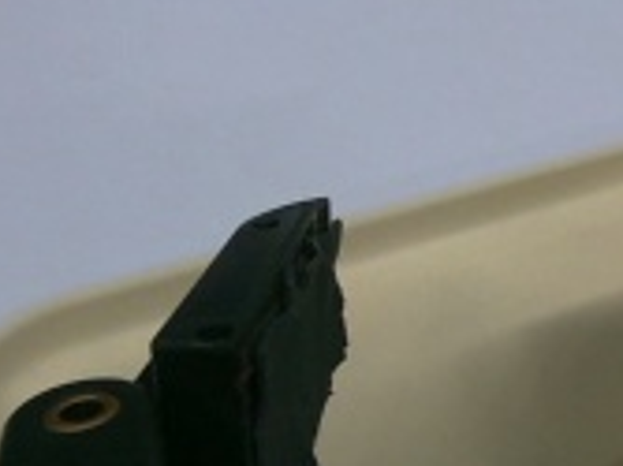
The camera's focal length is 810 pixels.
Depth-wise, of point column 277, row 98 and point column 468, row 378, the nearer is point column 468, row 378.
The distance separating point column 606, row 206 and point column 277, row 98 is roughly 4 inches.
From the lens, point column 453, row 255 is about 8 inches away.
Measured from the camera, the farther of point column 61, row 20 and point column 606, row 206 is point column 61, row 20.
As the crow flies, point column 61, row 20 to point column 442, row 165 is 5 inches.
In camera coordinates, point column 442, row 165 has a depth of 9 inches.
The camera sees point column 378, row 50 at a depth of 10 inches.
